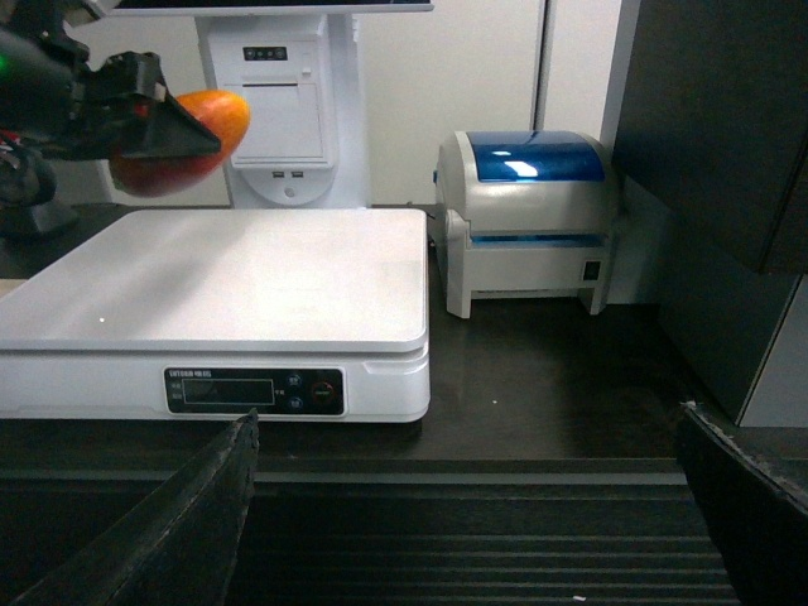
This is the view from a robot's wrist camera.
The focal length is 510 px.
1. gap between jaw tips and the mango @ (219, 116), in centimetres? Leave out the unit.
33.2
